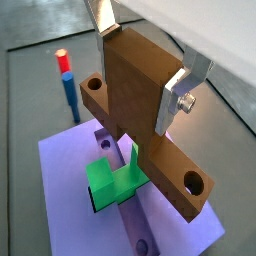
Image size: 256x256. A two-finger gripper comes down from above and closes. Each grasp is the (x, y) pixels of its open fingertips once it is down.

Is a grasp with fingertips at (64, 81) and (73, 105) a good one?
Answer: Yes

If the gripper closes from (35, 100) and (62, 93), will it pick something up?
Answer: No

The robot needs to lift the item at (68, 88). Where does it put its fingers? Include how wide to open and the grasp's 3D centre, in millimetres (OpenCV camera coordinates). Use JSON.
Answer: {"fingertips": [[60, 95], [81, 88]], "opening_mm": 43, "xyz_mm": [-112, -58, 323]}

